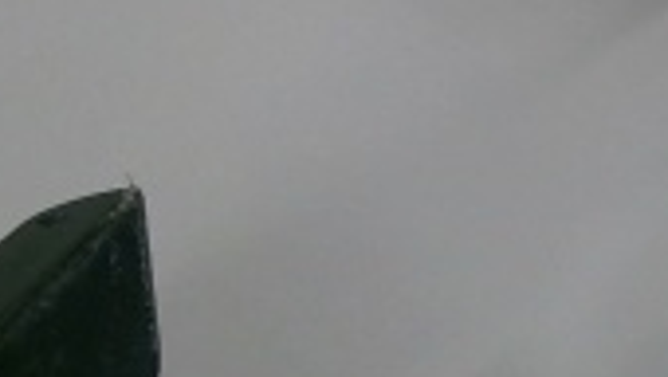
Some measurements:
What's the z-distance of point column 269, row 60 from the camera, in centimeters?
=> around 21.2 centimeters
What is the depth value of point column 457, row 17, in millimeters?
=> around 210 millimeters
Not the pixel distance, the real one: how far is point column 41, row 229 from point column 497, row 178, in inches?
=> around 4.3 inches
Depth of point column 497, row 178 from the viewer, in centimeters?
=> around 17.5 centimeters
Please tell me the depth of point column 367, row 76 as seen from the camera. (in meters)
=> around 0.202 meters
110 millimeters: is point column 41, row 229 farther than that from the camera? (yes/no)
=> no
